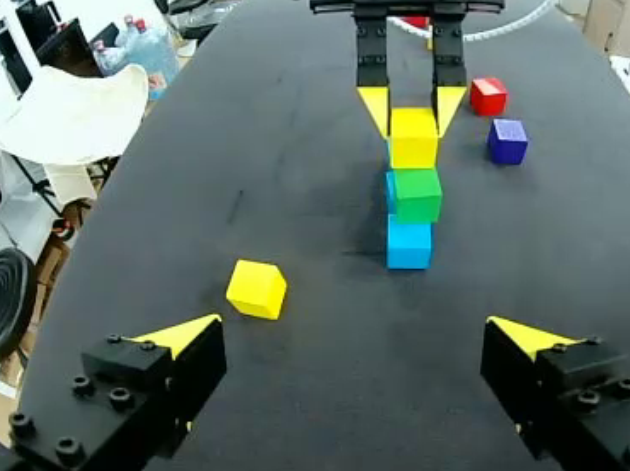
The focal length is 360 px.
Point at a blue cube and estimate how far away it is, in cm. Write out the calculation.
Position in the image: (409, 238)
Edges: (389, 242), (432, 243)
Span in pixels = √((432 − 389)² + (243 − 242)²) = 43 px
Real span ≈ 3.0 cm
Distance from the camera = focal length × real span / span in pixels = 360 × 3.0 / 43 = 25.1 cm
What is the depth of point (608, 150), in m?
0.327
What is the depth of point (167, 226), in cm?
30.6
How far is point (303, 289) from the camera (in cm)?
25.9
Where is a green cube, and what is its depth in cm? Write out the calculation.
Position in the image: (416, 184)
Edges: (417, 169), (419, 223)
Span in pixels = √((419 − 417)² + (223 − 169)²) = 54 px
Real span ≈ 3.8 cm
Distance from the camera = focal length × real span / span in pixels = 360 × 3.8 / 54 = 25.3 cm
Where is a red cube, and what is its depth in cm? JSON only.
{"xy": [489, 90], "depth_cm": 35.3}
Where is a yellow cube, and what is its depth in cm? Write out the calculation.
Position in the image: (412, 141)
Edges: (414, 109), (414, 167)
Span in pixels = 167 − 109 = 58 px
Real span ≈ 4.0 cm
Distance from the camera = focal length × real span / span in pixels = 360 × 4.0 / 58 = 24.8 cm
